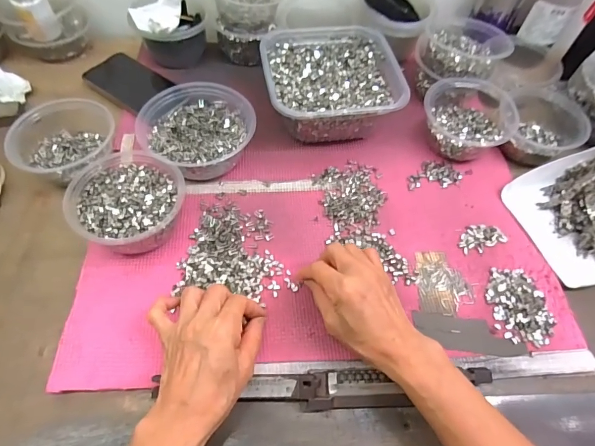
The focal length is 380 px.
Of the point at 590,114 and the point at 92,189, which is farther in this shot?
the point at 590,114

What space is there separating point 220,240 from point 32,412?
229 mm

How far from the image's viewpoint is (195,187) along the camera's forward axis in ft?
1.55

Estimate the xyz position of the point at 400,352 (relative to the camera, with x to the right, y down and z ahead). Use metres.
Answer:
(0.085, 0.107, 0.316)

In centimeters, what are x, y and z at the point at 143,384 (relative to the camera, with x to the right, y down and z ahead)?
(-14.4, 15.1, 35.6)

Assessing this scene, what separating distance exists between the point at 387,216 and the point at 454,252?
0.09 metres

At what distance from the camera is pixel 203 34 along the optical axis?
585 mm

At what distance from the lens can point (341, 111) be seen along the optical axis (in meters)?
0.45

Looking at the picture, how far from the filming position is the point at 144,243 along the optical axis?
38.9 centimetres

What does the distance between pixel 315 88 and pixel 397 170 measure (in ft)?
0.51

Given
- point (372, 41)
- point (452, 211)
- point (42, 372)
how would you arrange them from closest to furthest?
1. point (42, 372)
2. point (452, 211)
3. point (372, 41)

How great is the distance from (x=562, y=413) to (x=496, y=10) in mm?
559

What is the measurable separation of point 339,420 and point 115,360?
21.7 centimetres

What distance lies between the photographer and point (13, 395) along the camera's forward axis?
1.151 ft

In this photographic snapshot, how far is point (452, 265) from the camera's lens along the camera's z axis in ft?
1.42

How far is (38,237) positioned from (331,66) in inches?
16.94

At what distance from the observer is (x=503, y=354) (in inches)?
15.21

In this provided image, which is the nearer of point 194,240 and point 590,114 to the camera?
point 194,240

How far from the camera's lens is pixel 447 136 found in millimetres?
486

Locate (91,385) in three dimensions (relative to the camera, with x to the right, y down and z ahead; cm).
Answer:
(-18.9, 14.9, 34.9)

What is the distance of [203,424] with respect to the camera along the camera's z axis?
0.949 feet

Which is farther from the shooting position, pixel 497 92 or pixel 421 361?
pixel 497 92

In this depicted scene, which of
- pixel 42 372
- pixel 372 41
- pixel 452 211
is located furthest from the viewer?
pixel 372 41
